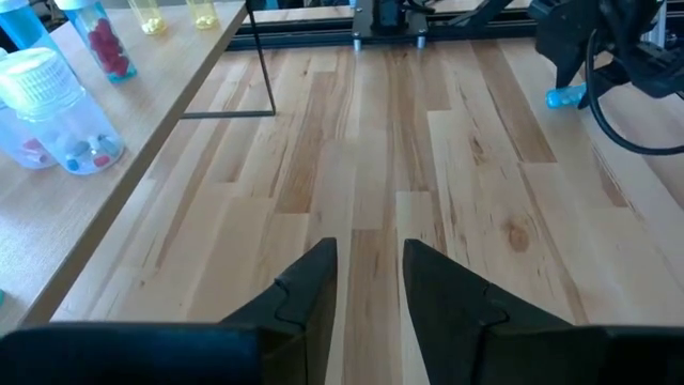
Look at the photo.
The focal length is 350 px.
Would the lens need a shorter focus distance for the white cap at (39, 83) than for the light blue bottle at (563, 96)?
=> Yes.
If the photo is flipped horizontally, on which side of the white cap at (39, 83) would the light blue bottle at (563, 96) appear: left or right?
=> Left.
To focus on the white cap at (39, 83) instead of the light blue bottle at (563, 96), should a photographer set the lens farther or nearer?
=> Nearer.
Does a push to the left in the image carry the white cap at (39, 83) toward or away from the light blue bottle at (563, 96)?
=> Away from.
